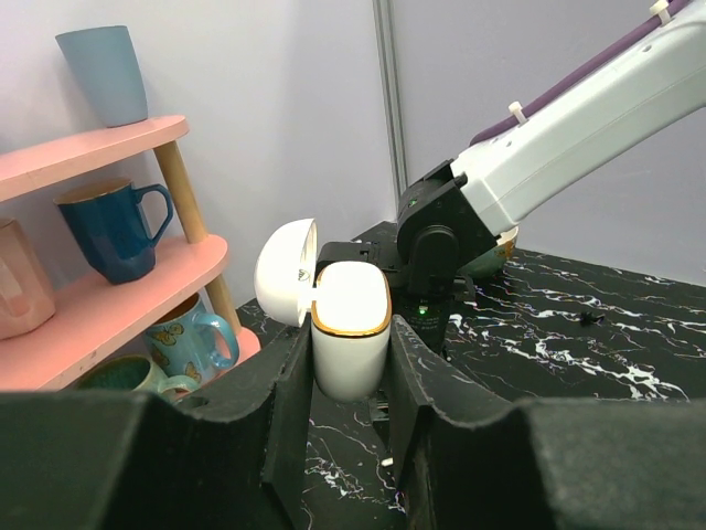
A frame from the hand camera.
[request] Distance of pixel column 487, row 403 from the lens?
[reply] 0.074 meters
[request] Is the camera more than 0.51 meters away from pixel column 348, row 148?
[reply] yes
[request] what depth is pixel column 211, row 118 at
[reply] 0.680 meters
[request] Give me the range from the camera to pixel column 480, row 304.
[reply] 0.700 meters
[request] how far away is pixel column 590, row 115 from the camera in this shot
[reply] 0.271 meters
